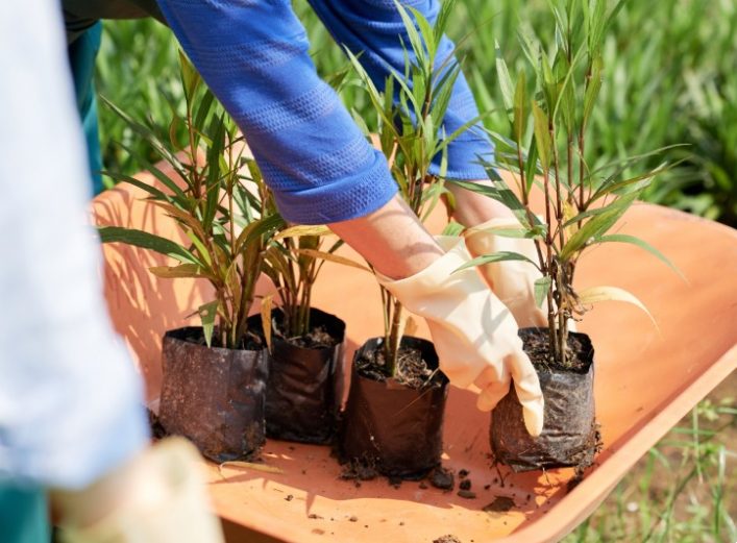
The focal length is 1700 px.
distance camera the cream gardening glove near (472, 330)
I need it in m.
roughly 1.615 m
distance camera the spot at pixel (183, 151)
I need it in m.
roughly 1.715 m
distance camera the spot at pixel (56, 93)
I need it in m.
roughly 1.052 m
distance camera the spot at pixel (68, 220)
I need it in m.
roughly 1.050 m
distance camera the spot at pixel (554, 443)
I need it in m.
roughly 1.700 m
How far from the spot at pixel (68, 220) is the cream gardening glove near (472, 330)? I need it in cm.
roughly 63.9 cm
